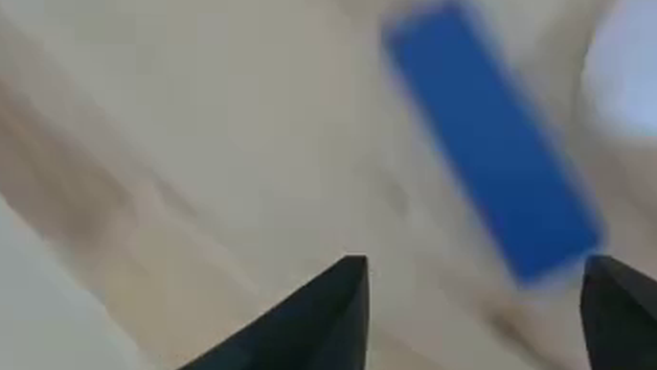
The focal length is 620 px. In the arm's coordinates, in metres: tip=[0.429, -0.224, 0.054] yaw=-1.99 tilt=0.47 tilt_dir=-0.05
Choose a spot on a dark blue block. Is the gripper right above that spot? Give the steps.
Dark blue block: pixel (489, 188)
Spot straight below the gripper: (497, 265)
Offset right in the picture ≈ -0.002 m
Offset up in the picture ≈ 0.020 m
Picture right, in the arm's axes = (cos(yaw), sin(yaw)) = (cos(-1.99), sin(-1.99)) = (-0.407, -0.913)
Picture up, in the arm's axes = (-sin(yaw), cos(yaw)) = (0.913, -0.407)
Move = offset right × picture right + offset up × picture up = -0.002 × (-0.407, -0.913) + 0.020 × (0.913, -0.407) = (0.019, -0.006) m
Goal = tip + move = (0.429, -0.224) + (0.019, -0.006) = (0.448, -0.230) m
Distance to move = √(0.019² + (-0.006)²) = 0.01992 m
Lined up (within 0.02 m)? 0.01992 < 0.02, so yes
